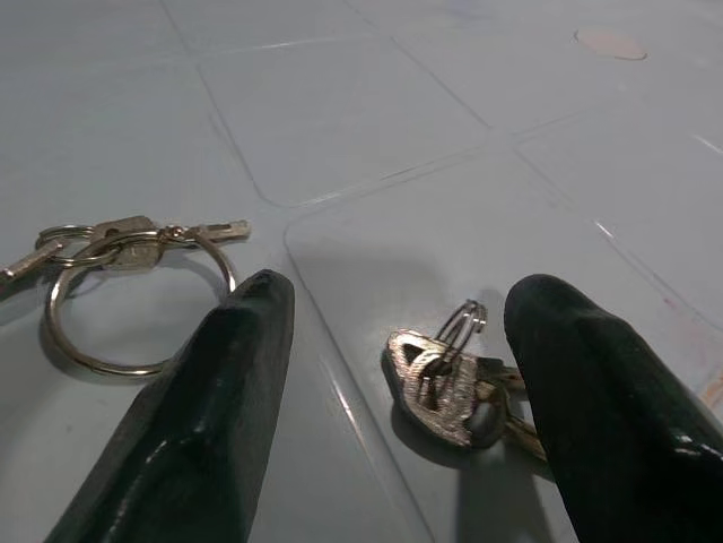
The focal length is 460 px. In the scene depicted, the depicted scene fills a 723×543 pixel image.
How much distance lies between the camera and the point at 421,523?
86mm

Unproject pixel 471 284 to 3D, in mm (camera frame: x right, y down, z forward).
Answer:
(31, 6, 129)

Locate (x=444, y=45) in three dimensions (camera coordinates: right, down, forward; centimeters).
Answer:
(4.5, -11.7, 24.5)

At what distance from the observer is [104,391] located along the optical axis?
0.097 meters

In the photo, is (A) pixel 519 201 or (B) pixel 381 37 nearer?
(A) pixel 519 201

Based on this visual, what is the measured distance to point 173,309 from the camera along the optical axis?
0.115m

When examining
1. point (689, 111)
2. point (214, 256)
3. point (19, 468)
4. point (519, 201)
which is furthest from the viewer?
point (689, 111)

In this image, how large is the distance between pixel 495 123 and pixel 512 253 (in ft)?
0.253

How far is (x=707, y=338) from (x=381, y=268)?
9.4 centimetres

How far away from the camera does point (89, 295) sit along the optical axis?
0.371 ft

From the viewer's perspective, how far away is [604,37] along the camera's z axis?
29.8 centimetres

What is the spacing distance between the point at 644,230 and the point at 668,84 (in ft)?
0.493

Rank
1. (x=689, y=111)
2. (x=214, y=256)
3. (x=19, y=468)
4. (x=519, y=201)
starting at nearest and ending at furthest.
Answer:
(x=19, y=468) → (x=214, y=256) → (x=519, y=201) → (x=689, y=111)

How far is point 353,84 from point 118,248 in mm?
123

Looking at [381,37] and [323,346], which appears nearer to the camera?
[323,346]

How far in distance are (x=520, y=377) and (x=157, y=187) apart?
114mm

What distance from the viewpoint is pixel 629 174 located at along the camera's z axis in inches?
7.02

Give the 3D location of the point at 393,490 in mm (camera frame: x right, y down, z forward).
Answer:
(6, 44, 90)

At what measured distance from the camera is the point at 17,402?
0.094m

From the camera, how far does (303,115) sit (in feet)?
0.576

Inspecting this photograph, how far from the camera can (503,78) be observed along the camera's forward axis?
22.5cm

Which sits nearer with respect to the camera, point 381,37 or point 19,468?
point 19,468

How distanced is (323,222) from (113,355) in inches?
2.56
